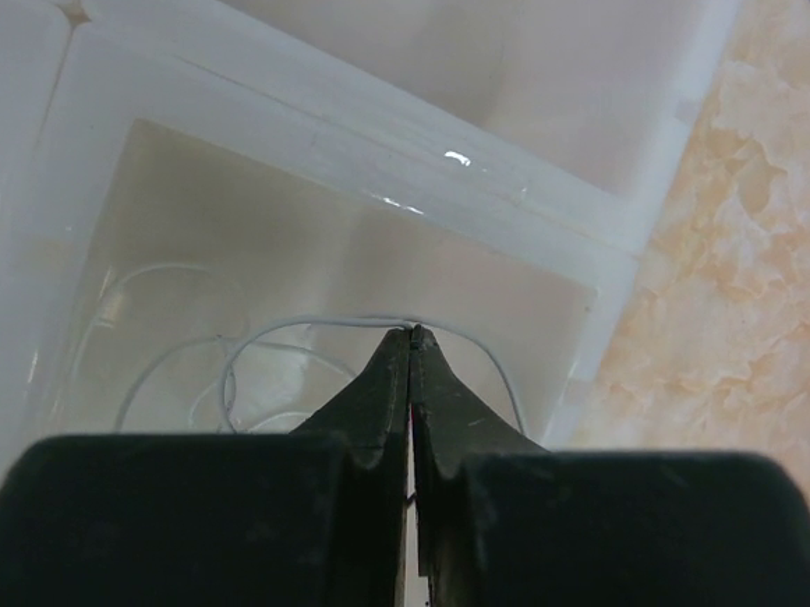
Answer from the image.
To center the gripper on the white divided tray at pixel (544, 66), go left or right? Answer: Right
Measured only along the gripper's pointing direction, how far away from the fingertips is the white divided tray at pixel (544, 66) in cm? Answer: Approximately 8.4 cm
